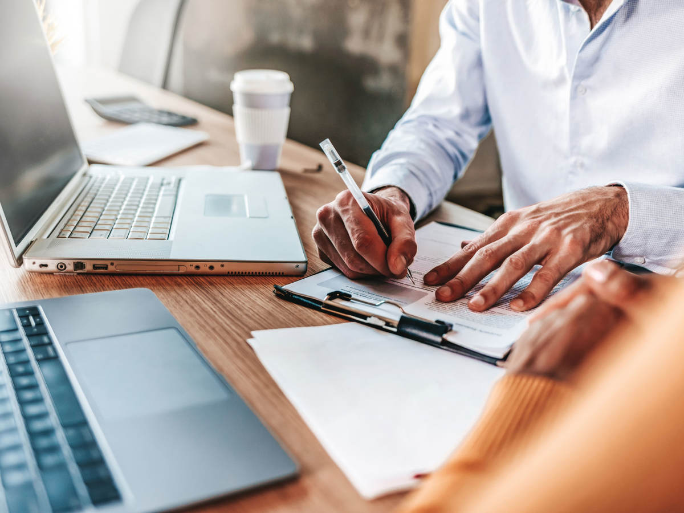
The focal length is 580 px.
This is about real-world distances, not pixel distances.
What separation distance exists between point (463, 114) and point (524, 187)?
7.5 inches

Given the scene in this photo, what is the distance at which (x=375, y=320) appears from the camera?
0.58 meters

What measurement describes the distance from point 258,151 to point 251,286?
52 centimetres

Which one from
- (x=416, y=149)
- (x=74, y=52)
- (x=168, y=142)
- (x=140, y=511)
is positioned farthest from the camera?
(x=74, y=52)

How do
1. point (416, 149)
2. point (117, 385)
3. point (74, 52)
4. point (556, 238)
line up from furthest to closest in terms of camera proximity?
point (74, 52) > point (416, 149) > point (556, 238) > point (117, 385)

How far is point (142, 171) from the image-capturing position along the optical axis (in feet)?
3.19

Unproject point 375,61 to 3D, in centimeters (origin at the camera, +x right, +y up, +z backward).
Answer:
(11, 63, -187)

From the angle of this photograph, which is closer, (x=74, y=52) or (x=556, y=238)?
(x=556, y=238)

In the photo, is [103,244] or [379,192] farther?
[379,192]

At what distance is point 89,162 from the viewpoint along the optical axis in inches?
43.9

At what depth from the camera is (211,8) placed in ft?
7.43

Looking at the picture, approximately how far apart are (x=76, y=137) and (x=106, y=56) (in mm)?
2458

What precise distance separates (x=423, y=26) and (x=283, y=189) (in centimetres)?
103

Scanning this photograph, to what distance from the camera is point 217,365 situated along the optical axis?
511 millimetres

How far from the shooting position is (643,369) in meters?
0.26

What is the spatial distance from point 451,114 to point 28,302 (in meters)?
0.83

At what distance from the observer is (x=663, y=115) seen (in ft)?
2.97

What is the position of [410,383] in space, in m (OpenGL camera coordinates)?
(0.06, -0.11, -0.48)

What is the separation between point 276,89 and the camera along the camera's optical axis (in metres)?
1.09

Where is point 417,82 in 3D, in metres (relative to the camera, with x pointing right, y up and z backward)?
(0.24, 0.56, -1.85)

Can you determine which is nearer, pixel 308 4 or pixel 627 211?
pixel 627 211

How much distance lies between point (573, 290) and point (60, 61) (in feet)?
10.5

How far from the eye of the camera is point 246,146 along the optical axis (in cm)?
114
